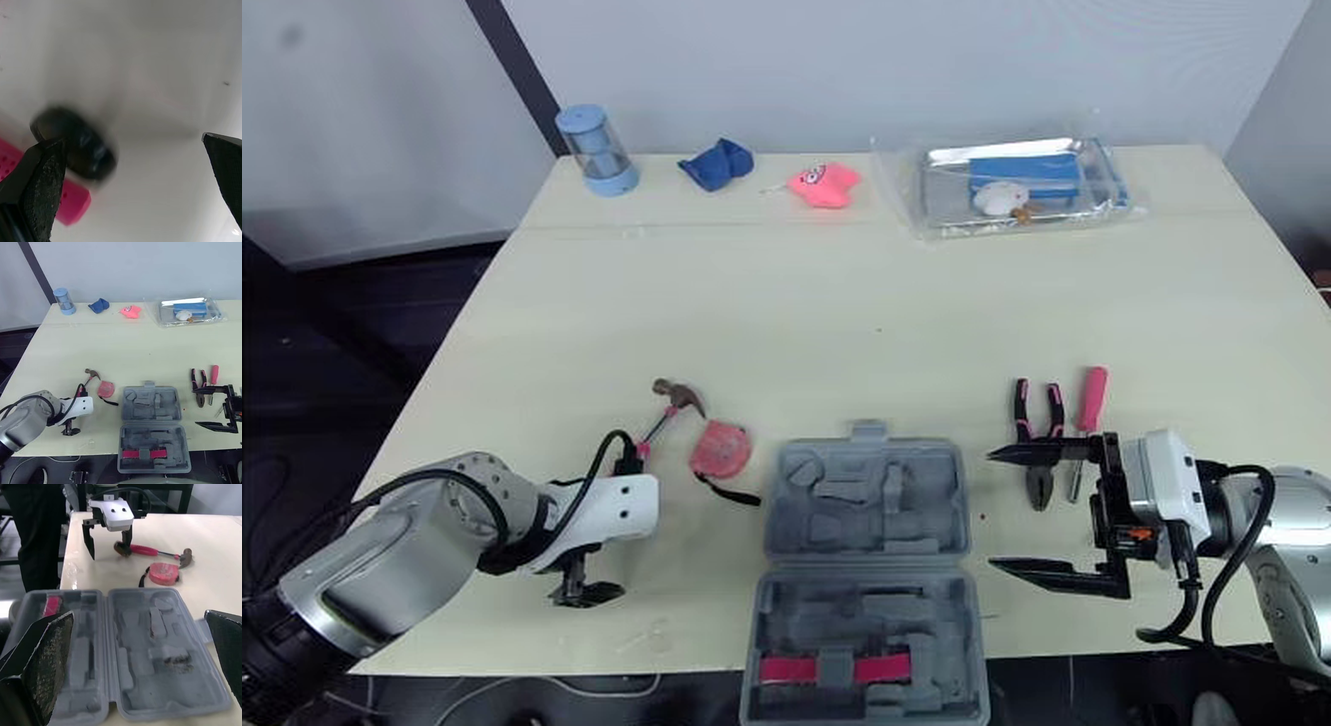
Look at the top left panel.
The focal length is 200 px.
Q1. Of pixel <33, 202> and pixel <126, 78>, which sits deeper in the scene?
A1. pixel <126, 78>

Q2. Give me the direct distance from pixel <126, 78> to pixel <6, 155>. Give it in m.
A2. about 0.072 meters

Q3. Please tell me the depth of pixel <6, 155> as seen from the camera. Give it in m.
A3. about 0.100 meters

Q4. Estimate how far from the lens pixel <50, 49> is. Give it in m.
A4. about 0.090 meters

